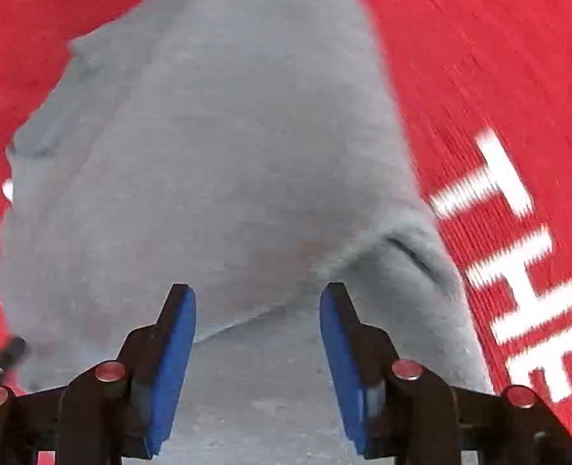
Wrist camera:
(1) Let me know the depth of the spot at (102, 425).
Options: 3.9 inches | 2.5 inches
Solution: 2.5 inches
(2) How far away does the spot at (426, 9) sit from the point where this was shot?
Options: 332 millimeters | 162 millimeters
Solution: 162 millimeters
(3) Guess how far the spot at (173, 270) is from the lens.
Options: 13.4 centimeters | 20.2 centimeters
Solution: 20.2 centimeters
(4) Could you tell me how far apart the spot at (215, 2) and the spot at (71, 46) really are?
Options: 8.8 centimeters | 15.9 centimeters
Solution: 15.9 centimeters
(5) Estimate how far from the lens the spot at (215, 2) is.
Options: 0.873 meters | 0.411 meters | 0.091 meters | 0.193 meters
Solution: 0.193 meters
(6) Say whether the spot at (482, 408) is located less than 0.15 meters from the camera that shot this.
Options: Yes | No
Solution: Yes
